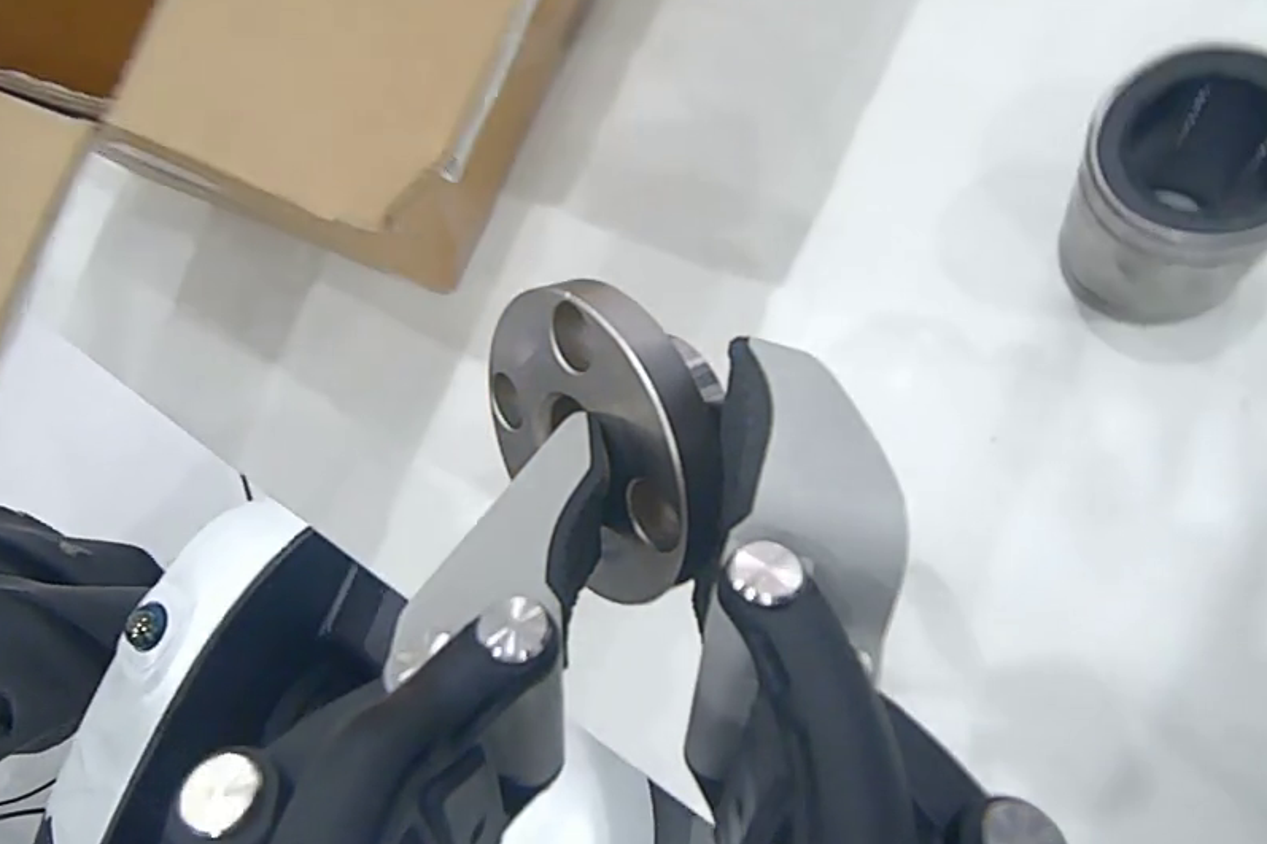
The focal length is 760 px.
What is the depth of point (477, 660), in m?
0.084
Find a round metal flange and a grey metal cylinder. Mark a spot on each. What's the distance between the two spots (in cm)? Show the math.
Round metal flange: at (569, 350), depth ~ 12.8 cm
Grey metal cylinder: at (1205, 158), depth ~ 18.6 cm
Difference in the image plane ~ 16.9 cm
Depth difference = 18.6 - 12.8 = 5.8 cm
Straight-line distance = sqrt(difference in the image plane**2 + depth difference**2) = sqrt(16.9**2 + 5.8**2) = 17.9 cm
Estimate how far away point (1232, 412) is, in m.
0.213
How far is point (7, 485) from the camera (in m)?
1.452
